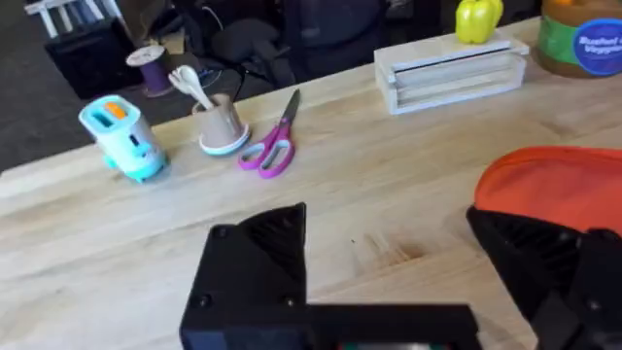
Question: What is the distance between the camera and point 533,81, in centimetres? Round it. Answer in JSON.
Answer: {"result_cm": 46}

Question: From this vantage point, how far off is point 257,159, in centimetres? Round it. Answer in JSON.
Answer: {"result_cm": 47}

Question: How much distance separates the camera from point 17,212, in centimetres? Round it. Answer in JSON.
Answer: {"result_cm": 52}

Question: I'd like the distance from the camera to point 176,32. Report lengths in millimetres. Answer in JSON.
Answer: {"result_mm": 2220}

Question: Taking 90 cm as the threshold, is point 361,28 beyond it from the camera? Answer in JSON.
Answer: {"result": true}

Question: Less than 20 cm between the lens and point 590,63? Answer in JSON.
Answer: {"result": false}

